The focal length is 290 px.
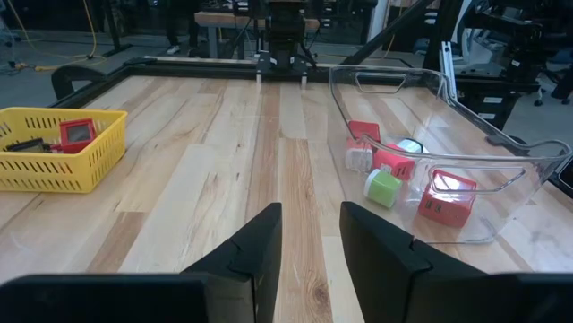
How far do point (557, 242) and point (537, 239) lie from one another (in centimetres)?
1.8

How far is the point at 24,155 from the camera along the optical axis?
11.25 inches

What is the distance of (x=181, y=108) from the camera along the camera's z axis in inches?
21.17

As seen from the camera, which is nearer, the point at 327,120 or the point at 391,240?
the point at 391,240

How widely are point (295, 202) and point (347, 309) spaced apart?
0.133 meters

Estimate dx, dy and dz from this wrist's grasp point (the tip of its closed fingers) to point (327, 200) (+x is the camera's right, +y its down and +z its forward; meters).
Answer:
(0.035, 0.023, 0.229)

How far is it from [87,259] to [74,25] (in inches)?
194.21

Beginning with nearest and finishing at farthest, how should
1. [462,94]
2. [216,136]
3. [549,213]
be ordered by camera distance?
[549,213], [216,136], [462,94]

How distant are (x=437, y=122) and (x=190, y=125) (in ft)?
1.490

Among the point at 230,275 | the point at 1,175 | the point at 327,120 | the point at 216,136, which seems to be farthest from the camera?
the point at 327,120

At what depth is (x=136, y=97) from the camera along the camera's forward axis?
574mm

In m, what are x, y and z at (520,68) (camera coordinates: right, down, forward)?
(0.601, -0.247, 0.741)

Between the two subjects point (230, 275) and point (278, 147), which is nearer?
point (230, 275)

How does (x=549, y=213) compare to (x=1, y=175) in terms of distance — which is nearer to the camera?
(x=1, y=175)

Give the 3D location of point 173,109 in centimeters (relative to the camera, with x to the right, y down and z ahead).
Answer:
(-21.2, -10.0, 53.2)

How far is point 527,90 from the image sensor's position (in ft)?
2.454

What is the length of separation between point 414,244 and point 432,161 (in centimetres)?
17.9

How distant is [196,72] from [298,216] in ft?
1.797

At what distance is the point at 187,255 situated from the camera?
0.261 m

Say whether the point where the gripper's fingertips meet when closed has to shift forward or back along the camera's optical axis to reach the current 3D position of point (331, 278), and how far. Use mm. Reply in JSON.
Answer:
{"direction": "forward", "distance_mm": 141}

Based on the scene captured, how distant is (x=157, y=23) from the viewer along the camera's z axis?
383.9cm

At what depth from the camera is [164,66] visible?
725 millimetres

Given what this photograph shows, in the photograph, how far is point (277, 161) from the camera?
1.324 feet

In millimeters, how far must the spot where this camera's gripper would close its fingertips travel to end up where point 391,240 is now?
40

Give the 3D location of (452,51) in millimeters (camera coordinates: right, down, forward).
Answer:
(420, -288, 736)

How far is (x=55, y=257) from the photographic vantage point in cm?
24.9

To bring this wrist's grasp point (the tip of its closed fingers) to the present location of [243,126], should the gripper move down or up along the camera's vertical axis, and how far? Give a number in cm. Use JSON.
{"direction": "up", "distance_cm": 8.1}
